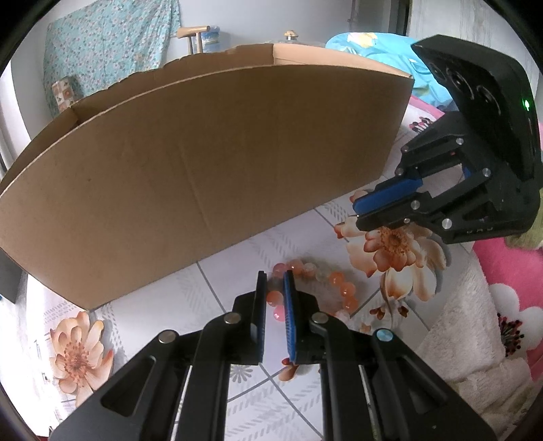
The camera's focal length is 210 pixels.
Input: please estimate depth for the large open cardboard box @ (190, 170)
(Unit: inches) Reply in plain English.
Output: The camera sees the large open cardboard box @ (190, 170) at a depth of 3.2 inches.
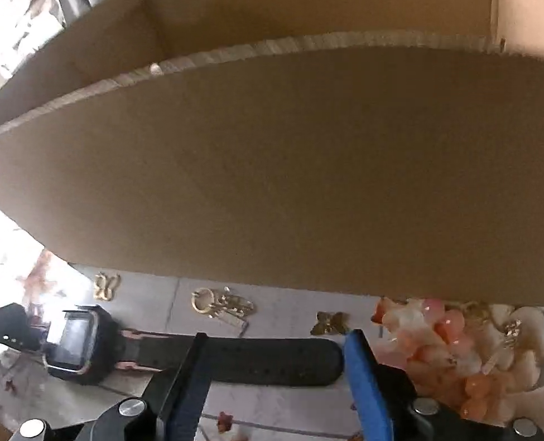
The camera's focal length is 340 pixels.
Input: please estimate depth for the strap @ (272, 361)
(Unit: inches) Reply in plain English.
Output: The camera sees the strap @ (272, 361) at a depth of 6.1 inches.
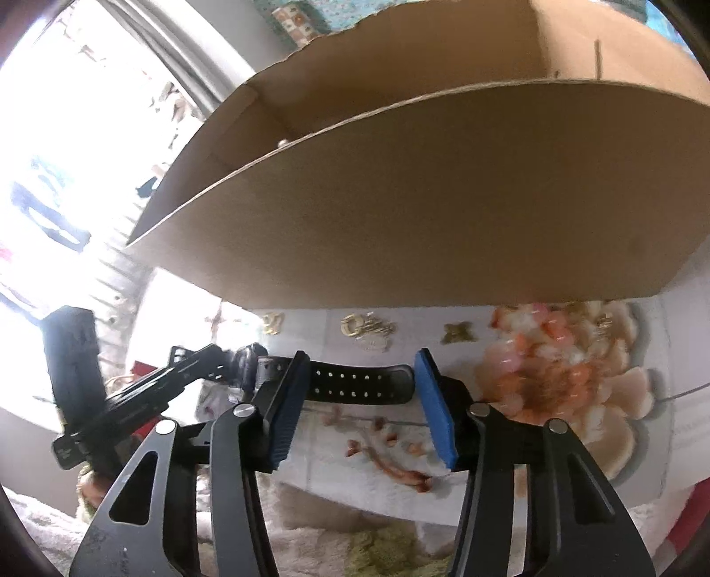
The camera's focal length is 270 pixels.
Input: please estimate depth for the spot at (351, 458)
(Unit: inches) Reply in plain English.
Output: The camera sees the spot at (351, 458) at a depth of 5.5 inches.
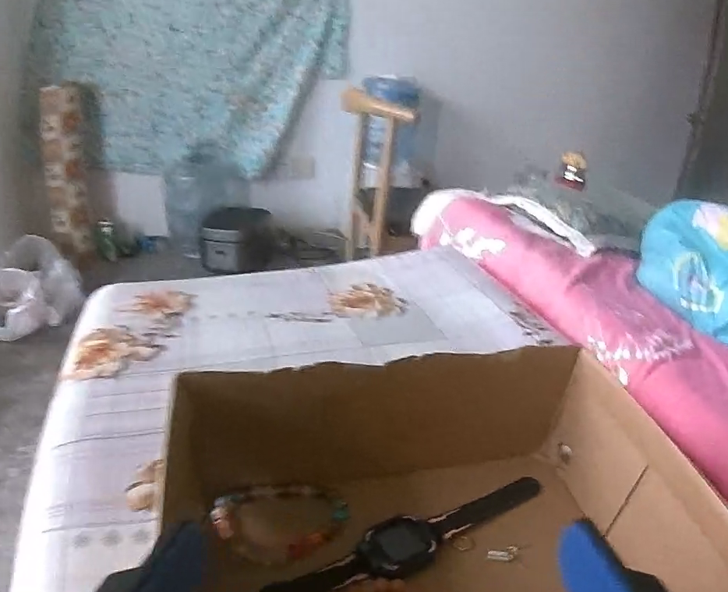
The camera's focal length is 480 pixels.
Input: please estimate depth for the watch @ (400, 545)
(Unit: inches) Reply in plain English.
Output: The camera sees the watch @ (400, 545) at a depth of 11.2 inches.
